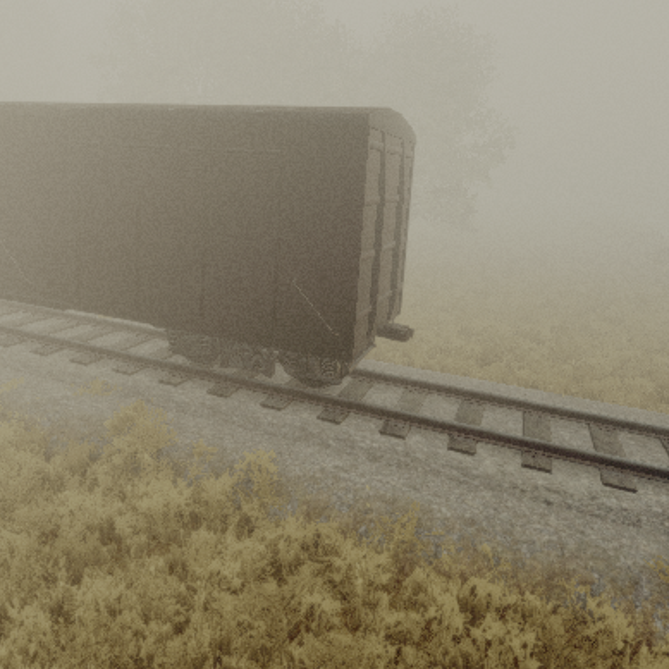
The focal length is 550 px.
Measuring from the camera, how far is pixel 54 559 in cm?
614

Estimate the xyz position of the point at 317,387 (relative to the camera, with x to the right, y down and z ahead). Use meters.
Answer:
(-0.32, 0.85, 9.81)

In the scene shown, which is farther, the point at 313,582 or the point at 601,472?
the point at 601,472

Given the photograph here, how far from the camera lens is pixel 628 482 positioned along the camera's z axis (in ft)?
26.3

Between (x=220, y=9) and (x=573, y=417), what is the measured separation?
28.8 meters

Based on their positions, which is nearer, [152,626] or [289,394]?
[152,626]

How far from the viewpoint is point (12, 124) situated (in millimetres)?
9557

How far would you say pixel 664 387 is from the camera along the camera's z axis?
1271cm

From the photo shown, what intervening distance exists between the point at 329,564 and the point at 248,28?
2936 centimetres

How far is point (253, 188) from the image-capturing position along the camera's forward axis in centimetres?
833

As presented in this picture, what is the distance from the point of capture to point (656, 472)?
8165mm

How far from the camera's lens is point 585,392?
1261 centimetres

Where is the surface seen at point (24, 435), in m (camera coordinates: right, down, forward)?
(-4.58, 1.44, 8.30)

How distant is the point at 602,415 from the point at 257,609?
22.1 feet

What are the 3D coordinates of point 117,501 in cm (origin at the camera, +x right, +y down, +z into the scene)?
(-289, 214, 764)

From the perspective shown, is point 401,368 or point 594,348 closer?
point 401,368

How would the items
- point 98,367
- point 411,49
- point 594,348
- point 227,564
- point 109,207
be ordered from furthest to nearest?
1. point 411,49
2. point 594,348
3. point 98,367
4. point 109,207
5. point 227,564

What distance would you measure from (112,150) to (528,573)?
340 inches

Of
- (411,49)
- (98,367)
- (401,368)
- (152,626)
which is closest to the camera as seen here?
(152,626)

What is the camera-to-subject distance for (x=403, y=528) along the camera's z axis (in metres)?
7.12

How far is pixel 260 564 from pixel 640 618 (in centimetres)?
400

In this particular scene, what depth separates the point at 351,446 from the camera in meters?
8.65

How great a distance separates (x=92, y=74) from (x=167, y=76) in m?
29.7
